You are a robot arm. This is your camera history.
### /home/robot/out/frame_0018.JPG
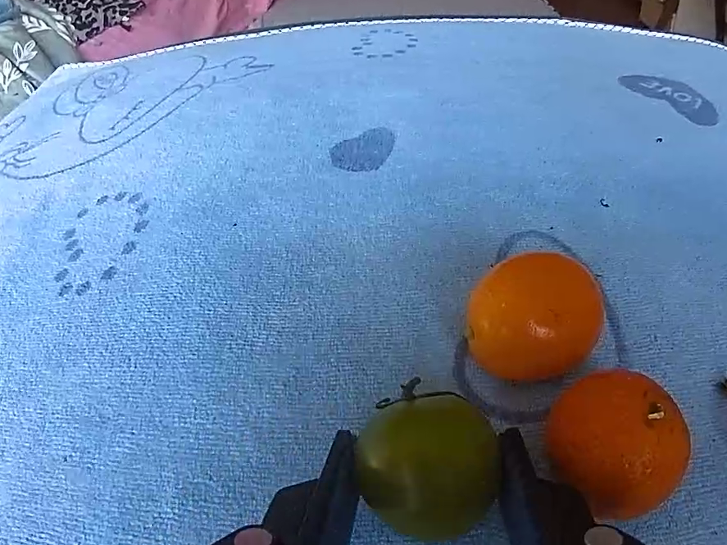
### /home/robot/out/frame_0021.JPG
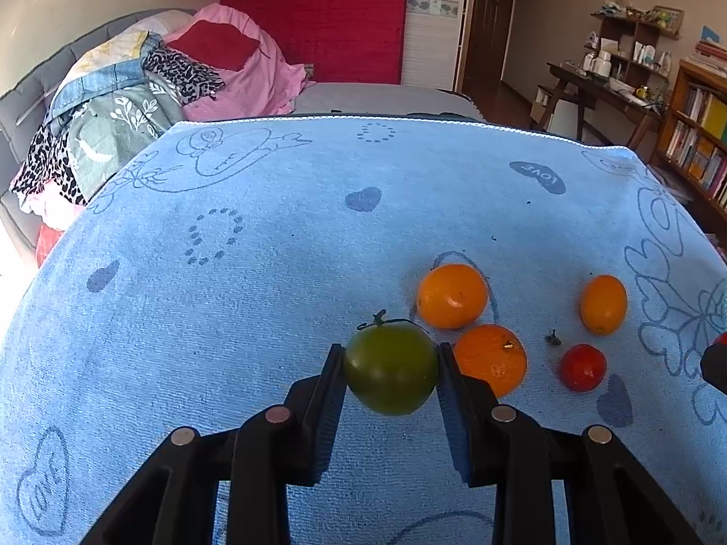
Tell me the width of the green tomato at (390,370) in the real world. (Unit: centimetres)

3.5 cm

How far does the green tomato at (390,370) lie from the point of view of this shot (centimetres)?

10.1 cm

